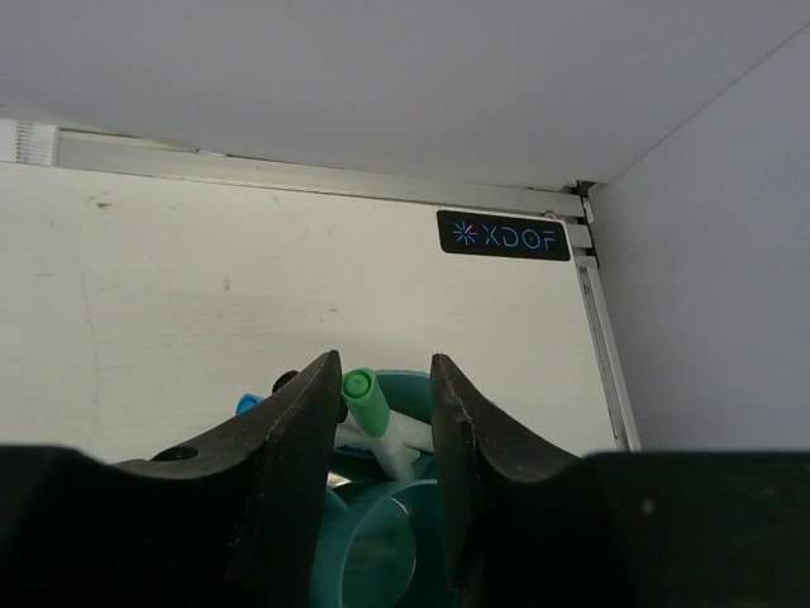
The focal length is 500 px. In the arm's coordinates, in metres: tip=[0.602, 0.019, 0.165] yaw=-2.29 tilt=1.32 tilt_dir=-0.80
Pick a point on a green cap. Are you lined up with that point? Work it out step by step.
Green cap: at (361, 392)
Where the gripper would land if lowered straight down: (369, 381)
Offset right in the image ~ -0.002 m
Offset up in the image ~ -0.003 m
Image right, in the arm's axes = (cos(yaw), sin(yaw)) = (cos(-2.29), sin(-2.29)) = (-0.659, -0.752)
Image up, in the arm's axes = (-sin(yaw), cos(yaw)) = (0.752, -0.659)
Move = offset right * image right + offset up * image up = -0.002 * (-0.659, -0.752) + (-0.003) * (0.752, -0.659) = (-0.001, 0.003) m
Goal = tip + move = (0.602, 0.019) + (-0.001, 0.003) = (0.601, 0.022) m
Length of the move = sqrt((-0.001)**2 + 0.003**2) = 0.003 m
Lined up (within 0.02 m)? 0.003 < 0.02, so yes
